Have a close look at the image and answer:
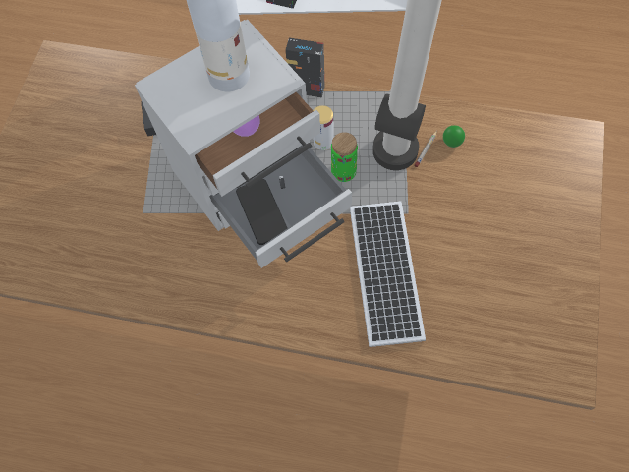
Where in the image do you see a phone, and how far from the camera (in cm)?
(261, 211), 158.1 cm

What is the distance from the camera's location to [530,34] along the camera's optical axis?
2.897 m

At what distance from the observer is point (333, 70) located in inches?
112.37

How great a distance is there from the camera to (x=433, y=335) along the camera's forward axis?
156.0cm

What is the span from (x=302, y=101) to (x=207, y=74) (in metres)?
0.203

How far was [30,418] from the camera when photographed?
90.51 inches

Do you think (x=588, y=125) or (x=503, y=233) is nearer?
(x=503, y=233)

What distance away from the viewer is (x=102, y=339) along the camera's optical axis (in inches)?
94.66

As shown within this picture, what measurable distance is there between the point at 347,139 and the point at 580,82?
1.604 m

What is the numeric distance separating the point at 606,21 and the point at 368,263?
198.4 cm

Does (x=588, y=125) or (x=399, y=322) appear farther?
(x=588, y=125)

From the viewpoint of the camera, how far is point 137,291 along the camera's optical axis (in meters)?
1.628

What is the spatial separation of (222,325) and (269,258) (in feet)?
0.689

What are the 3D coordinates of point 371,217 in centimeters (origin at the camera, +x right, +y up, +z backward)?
(14.2, 4.5, -166.9)

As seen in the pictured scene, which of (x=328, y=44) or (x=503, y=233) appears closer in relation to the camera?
(x=503, y=233)

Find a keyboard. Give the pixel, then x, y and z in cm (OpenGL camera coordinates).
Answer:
(386, 274), at (17.2, -9.2, -160.9)

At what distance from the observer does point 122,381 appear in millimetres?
2341

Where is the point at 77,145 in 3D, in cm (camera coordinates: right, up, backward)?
(-63.3, 24.3, -180.4)

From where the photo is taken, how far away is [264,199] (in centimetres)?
159.4
